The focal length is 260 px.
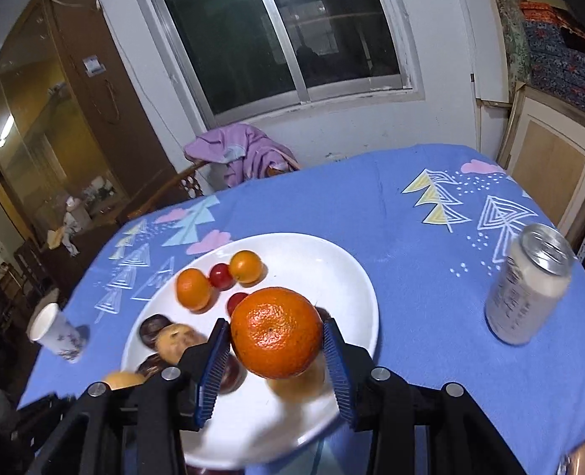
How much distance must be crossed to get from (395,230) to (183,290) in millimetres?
257

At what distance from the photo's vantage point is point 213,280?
286mm

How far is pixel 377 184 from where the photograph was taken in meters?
0.38

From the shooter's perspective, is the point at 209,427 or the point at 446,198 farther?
the point at 446,198

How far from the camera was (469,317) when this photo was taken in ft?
0.62

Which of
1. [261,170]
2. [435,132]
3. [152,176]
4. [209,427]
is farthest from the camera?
[152,176]

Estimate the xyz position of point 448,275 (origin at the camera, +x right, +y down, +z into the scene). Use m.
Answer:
(0.162, 0.036, 0.231)

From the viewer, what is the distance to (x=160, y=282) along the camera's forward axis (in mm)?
357

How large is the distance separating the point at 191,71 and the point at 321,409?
1527 millimetres

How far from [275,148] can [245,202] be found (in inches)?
21.34

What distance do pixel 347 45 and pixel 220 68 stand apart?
0.67m

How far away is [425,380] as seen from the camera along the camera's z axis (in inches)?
6.40

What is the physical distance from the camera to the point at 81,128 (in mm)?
784

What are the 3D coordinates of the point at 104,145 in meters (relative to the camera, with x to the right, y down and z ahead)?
(-0.816, -0.430, 0.869)

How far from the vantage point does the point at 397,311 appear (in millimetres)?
220

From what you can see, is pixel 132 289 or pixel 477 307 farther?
pixel 132 289

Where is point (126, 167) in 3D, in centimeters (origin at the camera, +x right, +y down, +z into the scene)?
(-77.6, -35.1, 101.4)

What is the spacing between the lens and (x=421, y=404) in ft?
0.20

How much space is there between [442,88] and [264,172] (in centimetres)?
96.1

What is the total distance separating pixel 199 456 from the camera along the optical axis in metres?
0.12

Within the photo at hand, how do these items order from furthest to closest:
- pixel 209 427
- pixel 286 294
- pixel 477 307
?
pixel 477 307 → pixel 209 427 → pixel 286 294

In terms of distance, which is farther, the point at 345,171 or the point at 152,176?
the point at 152,176

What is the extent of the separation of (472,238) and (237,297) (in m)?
0.27
